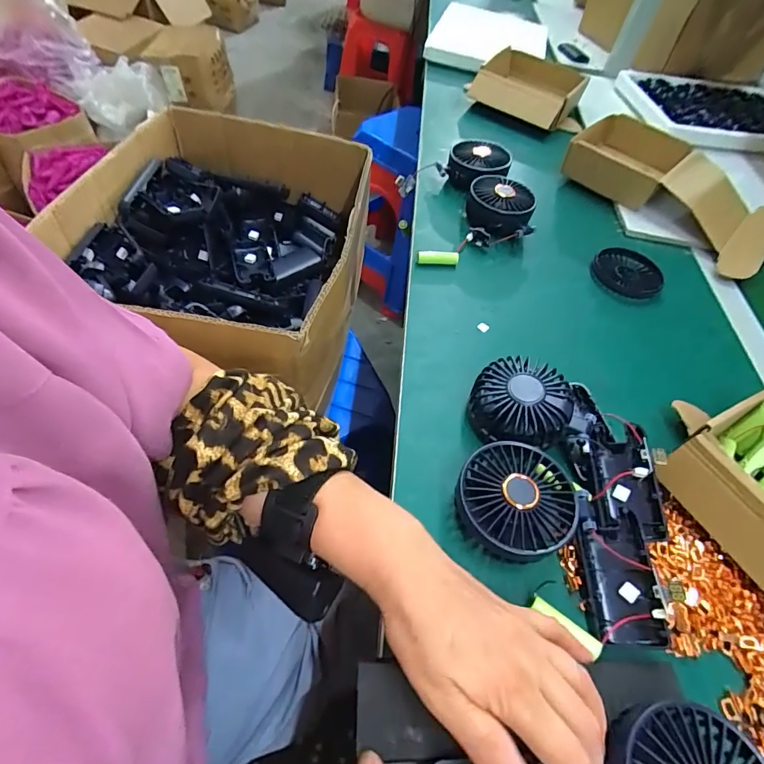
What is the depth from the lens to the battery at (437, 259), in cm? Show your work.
Opposite edges: (416, 258), (459, 259)
True size across the view: about 5.2 cm
Size in pixels = sqrt((459 - 416)^2 + (259 - 258)^2) = 43 px
Focal length: about 440 px
Depth = focal length * true size / size in pixels = 440 * 5.2 / 43 = 53.2 cm
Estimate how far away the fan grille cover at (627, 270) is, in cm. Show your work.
Opposite edges: (594, 257), (660, 290)
True size across the view: about 9.5 cm
Size in pixels = sqrt((660 - 594)^2 + (290 - 257)^2) = 74 px
Depth = focal length * true size / size in pixels = 440 * 9.5 / 74 = 56.5 cm
